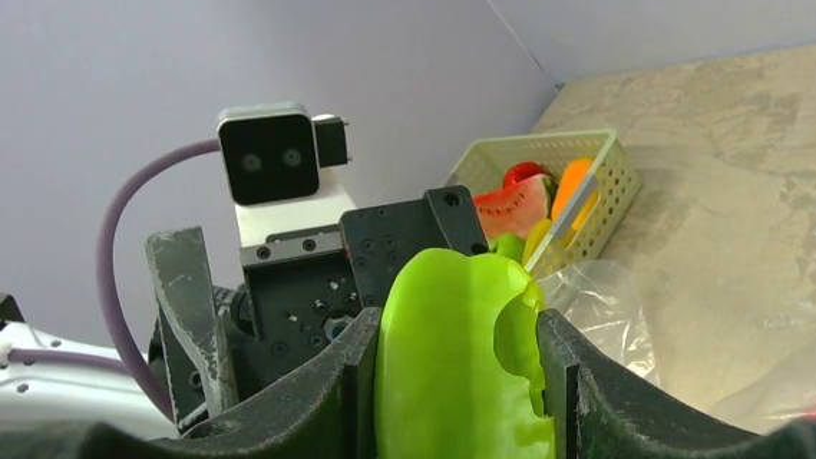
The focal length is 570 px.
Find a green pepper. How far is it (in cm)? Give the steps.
Pixel: (459, 453)
Opposite edges: (376, 415), (547, 415)
Span in the image = 547 − 376 = 171 px
Real span ≈ 3.6 cm
Depth = focal length × real span ÷ span in the image = 570 × 3.6 ÷ 171 = 12.0 cm
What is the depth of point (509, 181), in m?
0.75
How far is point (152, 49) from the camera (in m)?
0.68
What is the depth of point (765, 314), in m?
0.45
